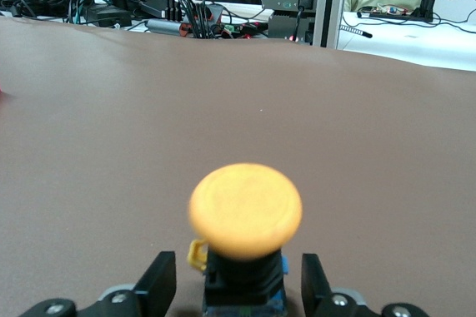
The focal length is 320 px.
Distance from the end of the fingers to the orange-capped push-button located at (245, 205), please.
About 7.1 centimeters.
